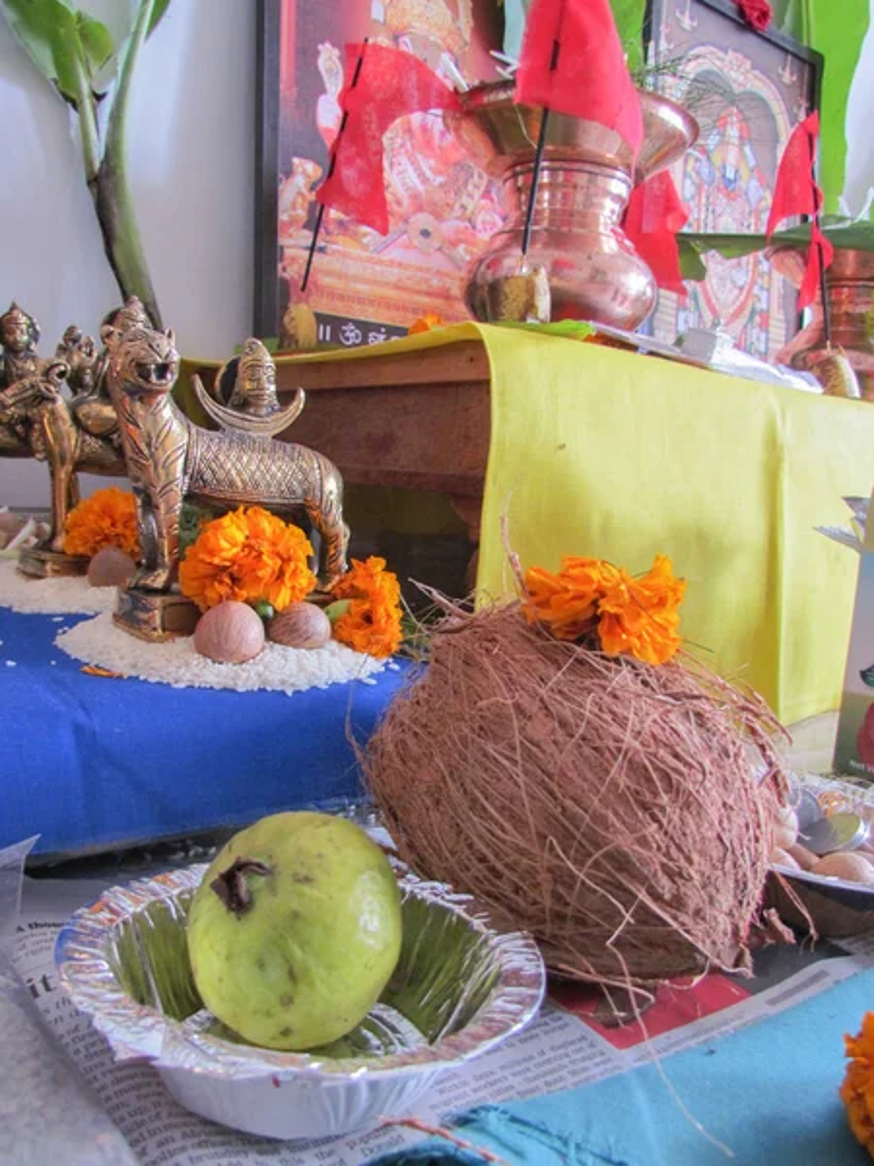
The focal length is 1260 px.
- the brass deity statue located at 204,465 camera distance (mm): 538
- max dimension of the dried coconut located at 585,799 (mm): 137
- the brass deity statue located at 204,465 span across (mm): 126
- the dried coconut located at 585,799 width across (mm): 94
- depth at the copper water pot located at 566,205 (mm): 692
